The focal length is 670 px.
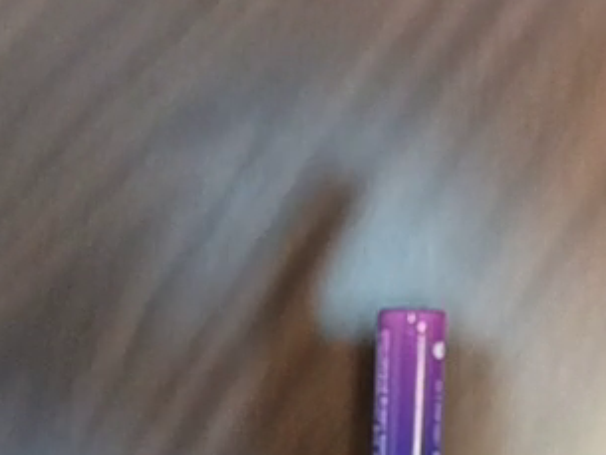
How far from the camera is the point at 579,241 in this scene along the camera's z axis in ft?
0.338

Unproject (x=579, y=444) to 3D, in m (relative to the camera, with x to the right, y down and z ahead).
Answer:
(0.043, 0.035, 0.097)

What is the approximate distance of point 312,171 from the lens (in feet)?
0.359

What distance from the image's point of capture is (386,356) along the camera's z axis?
93 millimetres

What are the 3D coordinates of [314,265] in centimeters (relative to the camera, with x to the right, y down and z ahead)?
(0.2, 0.6, 10.7)

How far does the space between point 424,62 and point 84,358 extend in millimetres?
76

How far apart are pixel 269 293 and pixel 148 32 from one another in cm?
5.3

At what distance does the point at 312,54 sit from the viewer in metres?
0.113

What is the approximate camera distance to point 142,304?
0.108 m

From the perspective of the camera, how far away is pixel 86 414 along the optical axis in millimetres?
106

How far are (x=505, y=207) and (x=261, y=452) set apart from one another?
5.6cm

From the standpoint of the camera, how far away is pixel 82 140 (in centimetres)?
11.5

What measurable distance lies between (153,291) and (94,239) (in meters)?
0.014

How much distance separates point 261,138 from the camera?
11.1 cm

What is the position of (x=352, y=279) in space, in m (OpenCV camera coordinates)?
(0.008, 0.008, 0.106)

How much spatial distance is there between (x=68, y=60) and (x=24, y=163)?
2.1 centimetres

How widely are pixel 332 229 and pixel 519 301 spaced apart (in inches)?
1.26

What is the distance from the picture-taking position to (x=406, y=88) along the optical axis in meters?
0.111
